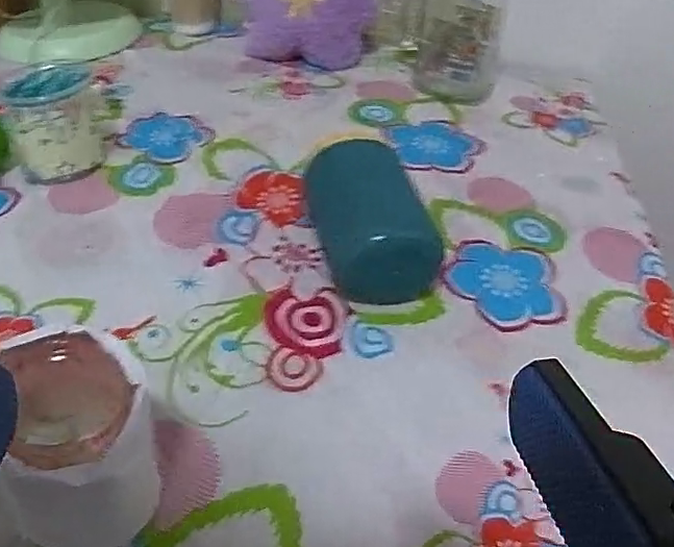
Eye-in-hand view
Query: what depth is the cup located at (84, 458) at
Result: The cup located at (84, 458) appears at a camera distance of 0.196 meters.
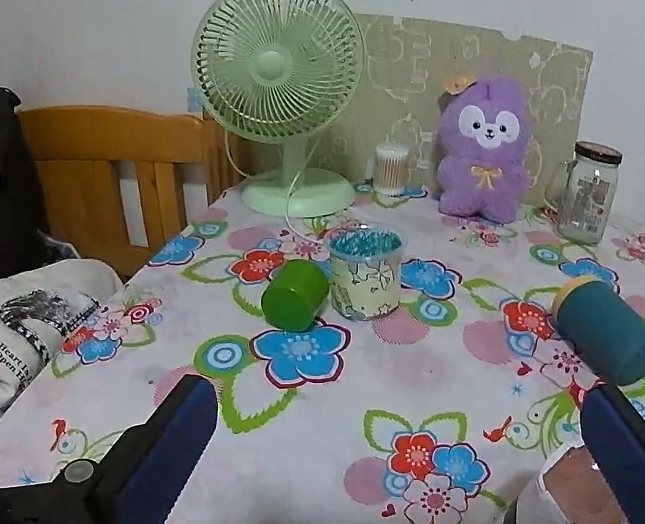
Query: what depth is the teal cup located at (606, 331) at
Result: The teal cup located at (606, 331) appears at a camera distance of 0.315 meters.
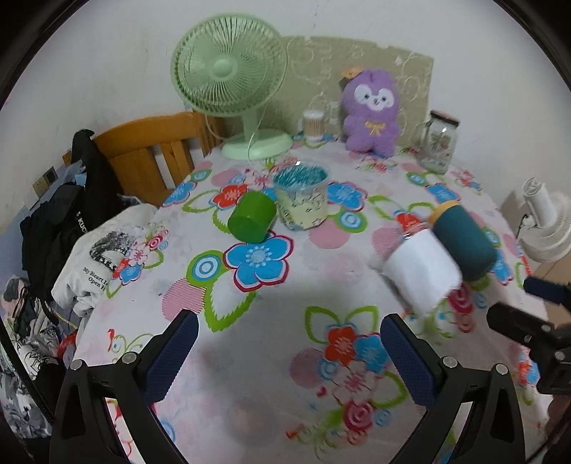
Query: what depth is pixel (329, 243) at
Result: Pixel (329, 243) appears at a camera distance of 0.273 meters.
